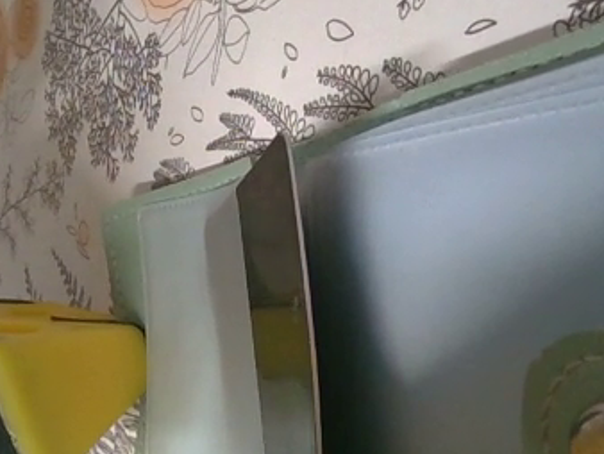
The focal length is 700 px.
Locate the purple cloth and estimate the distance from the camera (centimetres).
The camera can't see the purple cloth from here.
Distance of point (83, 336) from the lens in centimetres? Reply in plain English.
Estimated at 15.5 centimetres.
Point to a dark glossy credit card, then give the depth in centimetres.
(283, 297), 10.2 centimetres
